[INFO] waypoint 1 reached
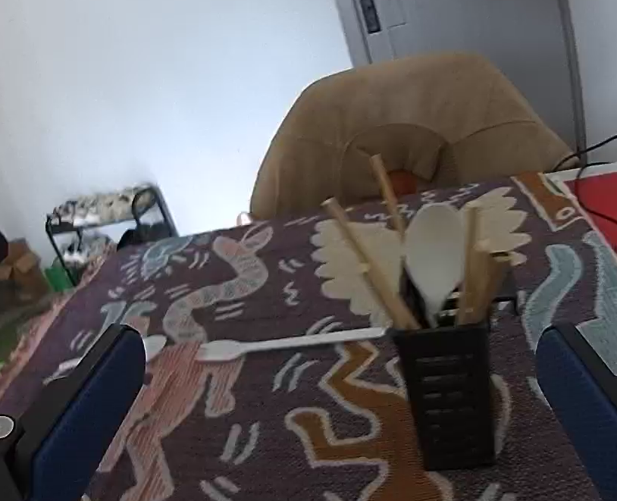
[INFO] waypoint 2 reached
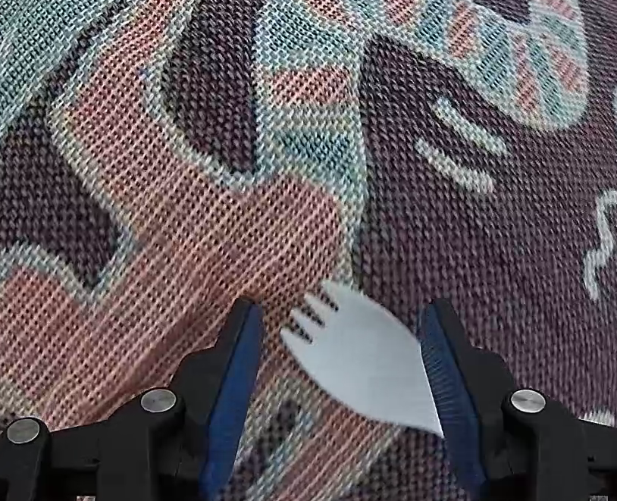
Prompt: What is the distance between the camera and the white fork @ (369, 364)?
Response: It's 0.129 m away.

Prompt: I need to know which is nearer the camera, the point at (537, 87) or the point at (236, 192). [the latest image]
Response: Should be the point at (236, 192).

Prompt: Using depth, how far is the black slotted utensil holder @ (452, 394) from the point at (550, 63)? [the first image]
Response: I'd say 1.758 m.

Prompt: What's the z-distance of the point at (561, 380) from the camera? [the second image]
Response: Around 0.146 m.

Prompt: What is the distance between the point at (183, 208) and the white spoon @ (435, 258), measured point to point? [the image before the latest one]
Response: About 2.026 m apart.

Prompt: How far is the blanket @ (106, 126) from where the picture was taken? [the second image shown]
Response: Depth: 0.125 m.

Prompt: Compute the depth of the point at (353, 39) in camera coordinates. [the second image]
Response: Around 0.143 m.

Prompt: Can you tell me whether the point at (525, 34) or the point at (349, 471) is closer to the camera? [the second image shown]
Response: Closer: the point at (349, 471)

